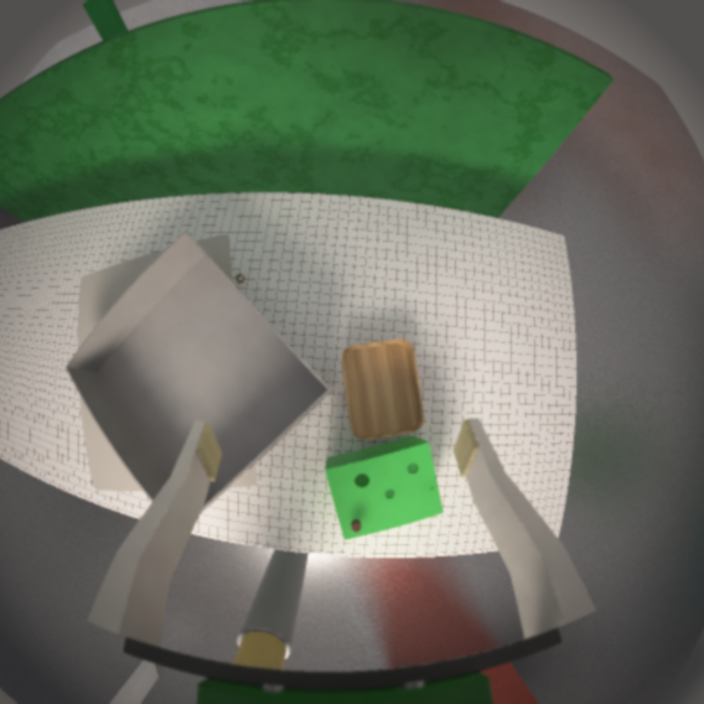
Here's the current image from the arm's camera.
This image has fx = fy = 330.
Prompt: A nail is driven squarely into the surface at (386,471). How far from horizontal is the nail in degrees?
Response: 90°

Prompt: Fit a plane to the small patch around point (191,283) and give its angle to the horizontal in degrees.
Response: 0°

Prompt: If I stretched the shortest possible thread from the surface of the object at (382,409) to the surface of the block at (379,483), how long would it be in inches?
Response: 0.3 in

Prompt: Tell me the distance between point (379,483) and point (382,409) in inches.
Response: 4.3 in

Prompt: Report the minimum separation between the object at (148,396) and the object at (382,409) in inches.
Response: 0.6 in

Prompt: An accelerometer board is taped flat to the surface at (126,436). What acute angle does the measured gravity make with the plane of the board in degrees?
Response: 0°

